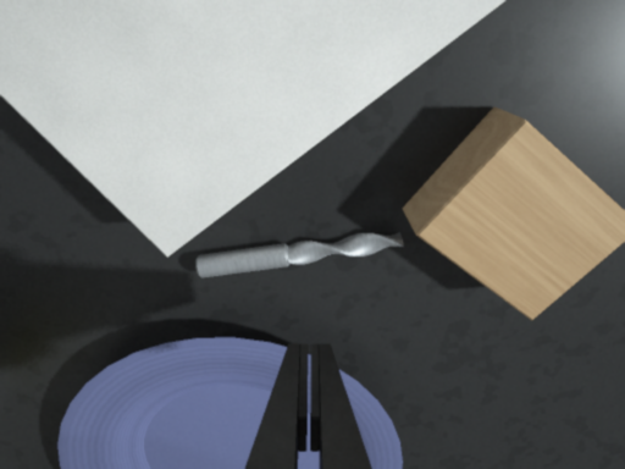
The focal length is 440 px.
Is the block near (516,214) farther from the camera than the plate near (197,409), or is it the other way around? the plate
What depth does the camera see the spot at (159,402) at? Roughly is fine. 20 cm
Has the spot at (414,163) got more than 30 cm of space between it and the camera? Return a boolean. false
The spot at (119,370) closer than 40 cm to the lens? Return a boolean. true
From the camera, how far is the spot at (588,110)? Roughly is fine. 15 cm
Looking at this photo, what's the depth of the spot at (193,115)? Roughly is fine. 12 cm
